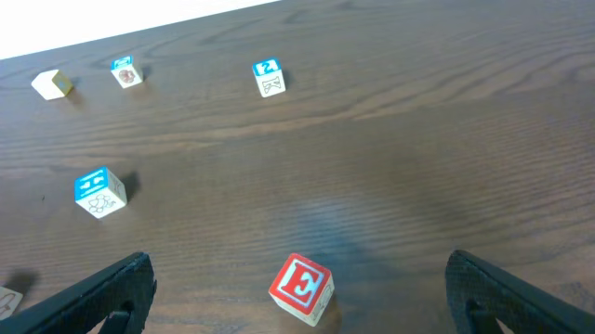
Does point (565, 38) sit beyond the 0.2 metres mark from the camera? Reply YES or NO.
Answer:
YES
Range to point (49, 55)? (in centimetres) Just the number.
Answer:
56.0
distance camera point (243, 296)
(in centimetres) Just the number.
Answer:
21.4
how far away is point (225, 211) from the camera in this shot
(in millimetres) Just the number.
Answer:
264
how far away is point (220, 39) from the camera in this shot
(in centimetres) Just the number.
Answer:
48.0
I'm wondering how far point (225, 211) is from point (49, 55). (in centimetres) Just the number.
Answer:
55.5
